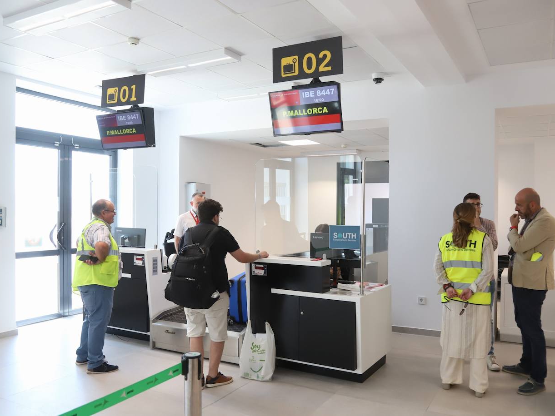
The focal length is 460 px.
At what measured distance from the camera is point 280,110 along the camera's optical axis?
4.45 meters

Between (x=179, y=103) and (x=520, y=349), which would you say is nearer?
(x=520, y=349)

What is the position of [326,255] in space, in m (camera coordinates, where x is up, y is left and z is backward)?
(-0.44, -0.45, -4.17)

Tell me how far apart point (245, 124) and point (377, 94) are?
1970 mm

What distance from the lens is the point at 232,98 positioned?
652cm

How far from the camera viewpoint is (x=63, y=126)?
6603 mm

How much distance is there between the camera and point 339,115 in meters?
4.18

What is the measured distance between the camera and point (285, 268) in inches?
158

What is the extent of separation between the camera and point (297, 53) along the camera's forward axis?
13.5 feet

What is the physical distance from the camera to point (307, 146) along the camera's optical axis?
356 inches

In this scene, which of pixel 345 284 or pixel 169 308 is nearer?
pixel 345 284

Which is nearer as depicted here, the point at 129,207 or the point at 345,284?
the point at 345,284

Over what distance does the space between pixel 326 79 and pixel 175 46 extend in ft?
5.96

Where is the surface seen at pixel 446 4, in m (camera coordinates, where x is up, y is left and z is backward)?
(1.53, -1.27, -3.39)

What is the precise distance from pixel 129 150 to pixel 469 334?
5686 millimetres

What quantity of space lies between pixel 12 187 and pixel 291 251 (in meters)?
3.54

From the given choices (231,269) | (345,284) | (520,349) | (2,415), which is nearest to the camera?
(2,415)

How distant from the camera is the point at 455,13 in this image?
11.7ft

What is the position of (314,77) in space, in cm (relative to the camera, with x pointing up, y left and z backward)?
(118, -33, -412)

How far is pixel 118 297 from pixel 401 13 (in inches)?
159

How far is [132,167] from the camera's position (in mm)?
7219

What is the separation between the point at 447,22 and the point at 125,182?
497cm

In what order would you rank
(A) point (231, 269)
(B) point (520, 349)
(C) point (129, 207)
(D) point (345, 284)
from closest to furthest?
(D) point (345, 284) < (B) point (520, 349) < (C) point (129, 207) < (A) point (231, 269)
